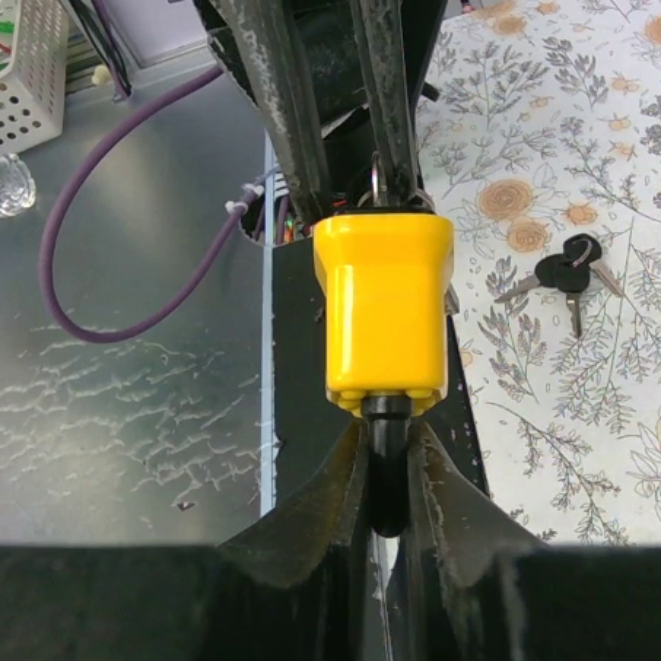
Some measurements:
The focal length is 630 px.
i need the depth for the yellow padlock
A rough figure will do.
That's 12 centimetres.
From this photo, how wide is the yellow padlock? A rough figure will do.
The yellow padlock: about 2 centimetres.
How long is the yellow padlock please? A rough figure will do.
3 centimetres, roughly.
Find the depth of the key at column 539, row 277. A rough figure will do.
It's about 40 centimetres away.
